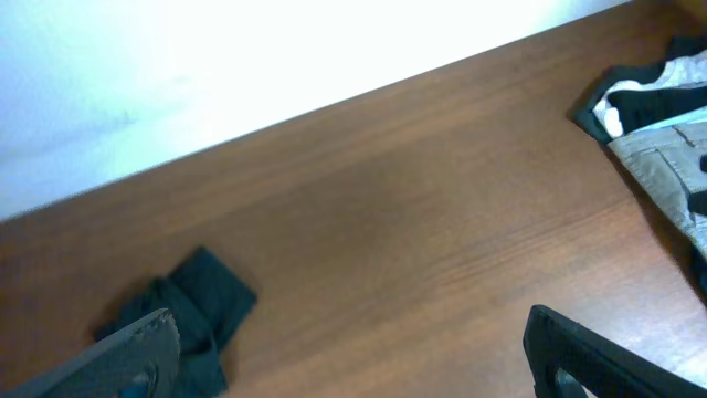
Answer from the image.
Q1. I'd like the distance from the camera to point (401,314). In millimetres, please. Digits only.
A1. 553

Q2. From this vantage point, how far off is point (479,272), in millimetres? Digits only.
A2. 579

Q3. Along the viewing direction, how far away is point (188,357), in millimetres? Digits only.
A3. 493

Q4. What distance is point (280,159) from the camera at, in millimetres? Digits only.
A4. 686

